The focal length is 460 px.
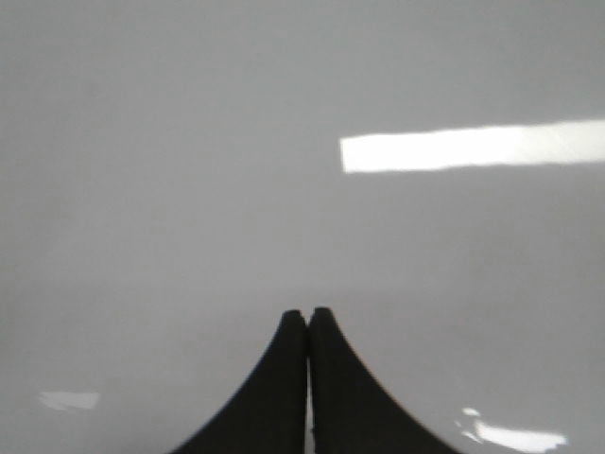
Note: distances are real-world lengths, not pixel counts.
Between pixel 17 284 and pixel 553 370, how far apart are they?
24.4 centimetres

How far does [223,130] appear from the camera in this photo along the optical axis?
24.6cm

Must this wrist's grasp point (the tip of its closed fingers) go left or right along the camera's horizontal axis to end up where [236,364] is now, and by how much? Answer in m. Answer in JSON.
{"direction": "left", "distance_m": 0.031}

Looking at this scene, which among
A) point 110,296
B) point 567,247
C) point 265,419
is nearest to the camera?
point 265,419

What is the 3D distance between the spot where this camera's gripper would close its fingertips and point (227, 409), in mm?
46

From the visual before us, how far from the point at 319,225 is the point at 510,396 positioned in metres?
0.100

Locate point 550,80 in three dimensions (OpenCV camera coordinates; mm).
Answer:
(107, -60, 205)

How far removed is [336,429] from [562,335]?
141 mm

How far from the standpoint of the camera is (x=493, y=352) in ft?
0.574

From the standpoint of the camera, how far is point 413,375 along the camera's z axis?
0.180 metres

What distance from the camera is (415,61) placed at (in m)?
0.223

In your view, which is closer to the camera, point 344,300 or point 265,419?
point 265,419

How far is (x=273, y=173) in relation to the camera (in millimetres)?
224

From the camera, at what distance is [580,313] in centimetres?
17.4

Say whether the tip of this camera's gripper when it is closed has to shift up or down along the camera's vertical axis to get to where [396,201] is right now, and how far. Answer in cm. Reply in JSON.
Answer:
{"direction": "up", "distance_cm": 3.9}

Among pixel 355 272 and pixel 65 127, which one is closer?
pixel 355 272

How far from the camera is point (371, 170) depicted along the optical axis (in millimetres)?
213

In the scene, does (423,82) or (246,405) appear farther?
(423,82)

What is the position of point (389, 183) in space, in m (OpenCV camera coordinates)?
(0.037, -0.015, 0.207)

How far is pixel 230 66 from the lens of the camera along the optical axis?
249 millimetres

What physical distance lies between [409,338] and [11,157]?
23.2 centimetres

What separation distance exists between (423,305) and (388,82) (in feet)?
0.350

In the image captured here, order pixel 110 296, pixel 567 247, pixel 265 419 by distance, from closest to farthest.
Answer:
pixel 265 419
pixel 567 247
pixel 110 296

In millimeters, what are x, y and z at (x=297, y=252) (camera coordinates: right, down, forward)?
(-4, 16, 209)

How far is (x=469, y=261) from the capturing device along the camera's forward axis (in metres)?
0.188

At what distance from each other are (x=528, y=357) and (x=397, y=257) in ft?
0.199

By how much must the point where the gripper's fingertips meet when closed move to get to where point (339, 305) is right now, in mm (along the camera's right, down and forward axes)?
(14, 6, 83)
